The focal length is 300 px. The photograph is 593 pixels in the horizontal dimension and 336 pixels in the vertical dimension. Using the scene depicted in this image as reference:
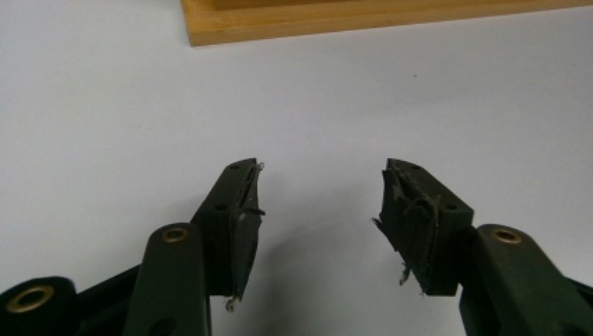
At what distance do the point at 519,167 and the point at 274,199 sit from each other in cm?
13.6

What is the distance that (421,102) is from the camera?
184 millimetres

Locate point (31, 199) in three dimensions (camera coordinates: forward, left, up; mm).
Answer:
(120, 106, -13)

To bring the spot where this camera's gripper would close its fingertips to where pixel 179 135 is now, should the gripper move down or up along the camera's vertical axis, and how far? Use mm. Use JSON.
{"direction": "up", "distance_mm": 22}

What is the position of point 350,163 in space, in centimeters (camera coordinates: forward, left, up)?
(15.1, -2.8, 0.2)

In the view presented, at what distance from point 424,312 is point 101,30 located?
23.0cm

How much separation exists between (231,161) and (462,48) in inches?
7.76

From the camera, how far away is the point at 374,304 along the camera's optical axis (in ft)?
0.375

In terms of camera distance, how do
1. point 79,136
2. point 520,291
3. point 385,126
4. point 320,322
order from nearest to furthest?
point 520,291 → point 320,322 → point 79,136 → point 385,126

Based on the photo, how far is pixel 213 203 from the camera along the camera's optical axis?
2.94 inches

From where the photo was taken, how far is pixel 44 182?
125 millimetres

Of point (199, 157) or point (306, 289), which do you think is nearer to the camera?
point (306, 289)

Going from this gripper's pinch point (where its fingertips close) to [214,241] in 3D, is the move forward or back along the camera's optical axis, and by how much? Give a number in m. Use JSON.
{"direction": "back", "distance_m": 0.041}

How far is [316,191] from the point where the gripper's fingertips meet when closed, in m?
0.027

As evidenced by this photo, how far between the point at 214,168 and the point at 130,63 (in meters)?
0.088

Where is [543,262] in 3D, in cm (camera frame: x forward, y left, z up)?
(6.1, -5.0, -1.9)

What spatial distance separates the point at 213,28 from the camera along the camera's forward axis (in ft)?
0.600

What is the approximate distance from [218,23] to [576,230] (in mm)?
222

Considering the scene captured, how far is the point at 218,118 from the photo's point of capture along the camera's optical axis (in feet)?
0.513

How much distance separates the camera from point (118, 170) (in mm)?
132

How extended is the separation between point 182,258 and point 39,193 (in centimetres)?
10.2

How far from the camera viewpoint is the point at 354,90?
183mm

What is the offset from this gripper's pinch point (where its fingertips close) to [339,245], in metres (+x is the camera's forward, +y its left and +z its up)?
(0.013, -0.008, -0.026)

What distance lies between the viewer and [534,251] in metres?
0.063

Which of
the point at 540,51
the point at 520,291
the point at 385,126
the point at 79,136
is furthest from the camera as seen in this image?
the point at 540,51

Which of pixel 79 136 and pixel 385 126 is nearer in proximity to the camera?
pixel 79 136
